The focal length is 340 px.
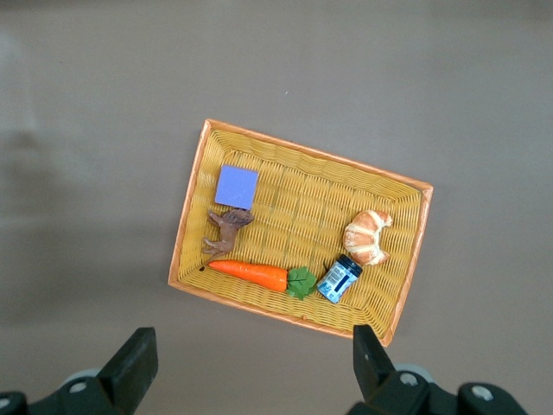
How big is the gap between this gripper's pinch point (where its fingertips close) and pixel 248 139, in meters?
0.41

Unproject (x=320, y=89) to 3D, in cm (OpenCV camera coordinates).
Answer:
(7.3, -21.1, 58.9)

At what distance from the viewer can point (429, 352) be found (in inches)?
24.39

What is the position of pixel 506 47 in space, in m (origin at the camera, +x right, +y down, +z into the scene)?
(0.405, -0.285, 0.588)

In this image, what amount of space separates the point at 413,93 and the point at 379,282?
0.34m

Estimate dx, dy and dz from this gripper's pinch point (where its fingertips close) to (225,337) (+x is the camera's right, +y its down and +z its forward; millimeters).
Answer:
(-87, 176, 448)

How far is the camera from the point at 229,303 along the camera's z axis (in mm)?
544

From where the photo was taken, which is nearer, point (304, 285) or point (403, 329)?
point (304, 285)

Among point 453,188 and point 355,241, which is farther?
point 453,188

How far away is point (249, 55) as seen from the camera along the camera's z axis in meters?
0.58

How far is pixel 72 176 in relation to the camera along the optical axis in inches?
23.33

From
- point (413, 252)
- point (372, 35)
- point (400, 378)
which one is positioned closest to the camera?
point (400, 378)

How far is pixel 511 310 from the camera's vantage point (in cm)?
61.7

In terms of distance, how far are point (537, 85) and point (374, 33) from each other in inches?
12.11

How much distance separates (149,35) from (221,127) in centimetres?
22.8

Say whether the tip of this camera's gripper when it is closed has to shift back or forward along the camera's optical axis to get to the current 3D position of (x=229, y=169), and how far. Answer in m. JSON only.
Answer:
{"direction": "forward", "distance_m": 0.364}

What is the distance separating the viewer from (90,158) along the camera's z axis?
1.940 feet

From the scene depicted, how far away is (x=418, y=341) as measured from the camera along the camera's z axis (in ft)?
2.03

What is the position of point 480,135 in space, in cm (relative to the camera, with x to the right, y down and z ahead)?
(36.4, -13.3, 59.7)

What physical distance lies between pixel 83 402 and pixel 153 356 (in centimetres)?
5.2

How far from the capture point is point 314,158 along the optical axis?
0.54 m

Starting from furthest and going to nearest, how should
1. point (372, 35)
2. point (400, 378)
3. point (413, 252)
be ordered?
point (372, 35), point (413, 252), point (400, 378)

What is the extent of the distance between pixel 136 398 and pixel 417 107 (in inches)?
24.04

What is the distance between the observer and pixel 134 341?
0.13m

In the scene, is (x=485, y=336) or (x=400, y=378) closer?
(x=400, y=378)

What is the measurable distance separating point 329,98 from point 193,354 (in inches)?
20.71

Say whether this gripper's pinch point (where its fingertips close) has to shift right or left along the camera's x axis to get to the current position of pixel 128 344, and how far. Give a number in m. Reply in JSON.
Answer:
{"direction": "left", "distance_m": 0.048}
